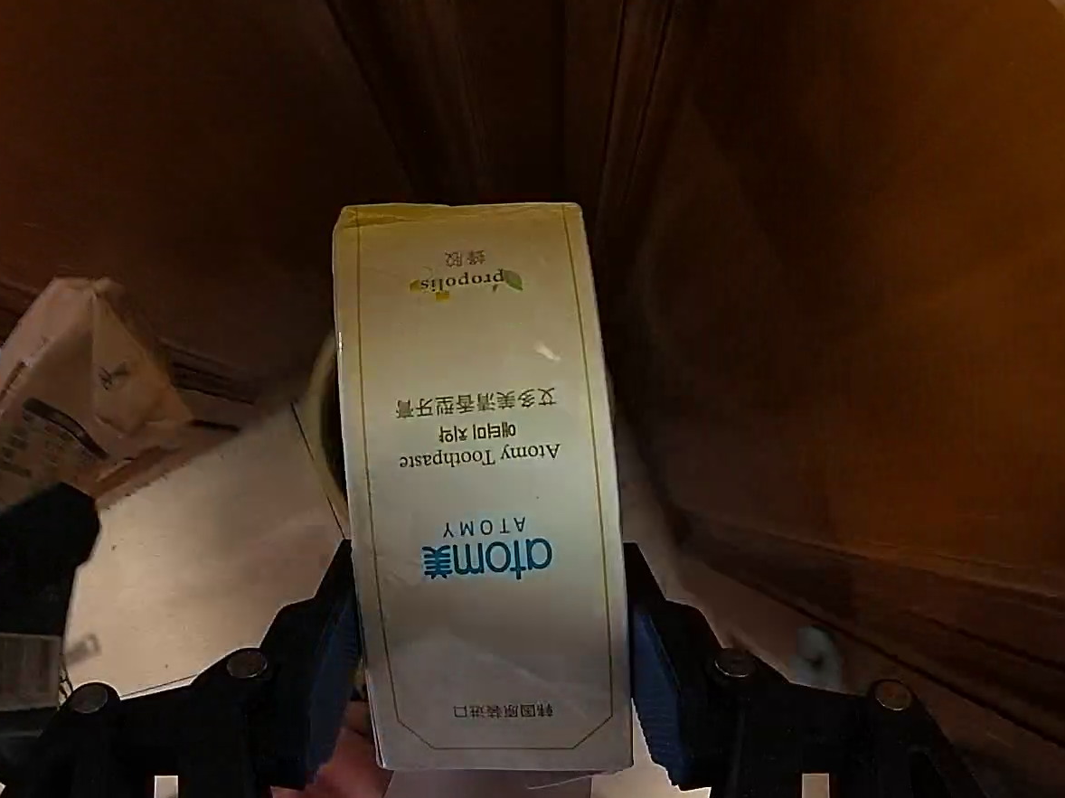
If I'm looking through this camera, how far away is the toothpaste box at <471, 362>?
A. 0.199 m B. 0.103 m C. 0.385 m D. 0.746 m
B.

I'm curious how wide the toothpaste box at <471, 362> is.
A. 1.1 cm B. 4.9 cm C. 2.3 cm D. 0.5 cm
B.

